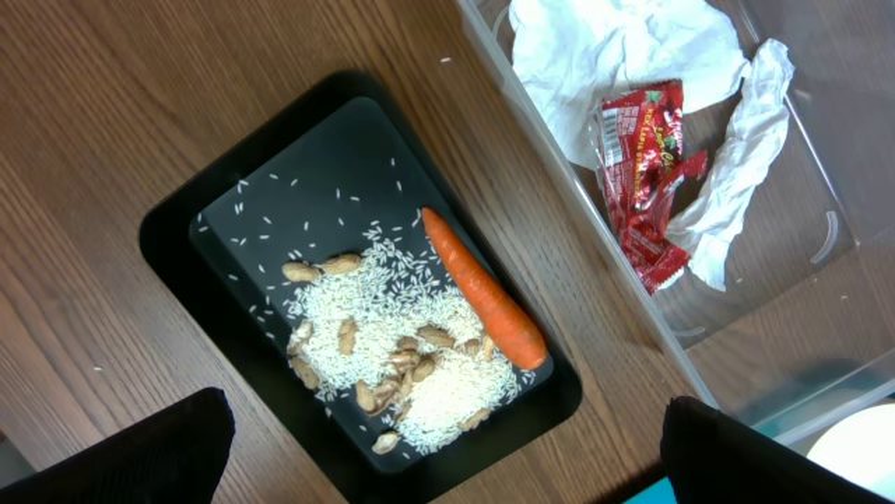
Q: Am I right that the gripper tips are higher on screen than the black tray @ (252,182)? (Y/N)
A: N.
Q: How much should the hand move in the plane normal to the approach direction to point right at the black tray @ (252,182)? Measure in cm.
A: Move the gripper 13.8 cm to the left and 2.3 cm down.
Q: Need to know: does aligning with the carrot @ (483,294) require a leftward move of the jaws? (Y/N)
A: N
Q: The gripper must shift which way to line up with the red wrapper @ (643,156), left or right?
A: Pretty sure it's right.
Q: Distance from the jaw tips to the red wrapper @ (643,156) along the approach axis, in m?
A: Estimated 0.219 m.
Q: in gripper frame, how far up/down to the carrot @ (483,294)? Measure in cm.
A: The up/down move of the end effector in its own frame that lines it up with the carrot @ (483,294) is 9.1 cm down.
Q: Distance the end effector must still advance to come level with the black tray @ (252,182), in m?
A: About 0.236 m.
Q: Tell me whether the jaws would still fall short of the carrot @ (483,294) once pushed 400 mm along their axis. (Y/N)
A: N
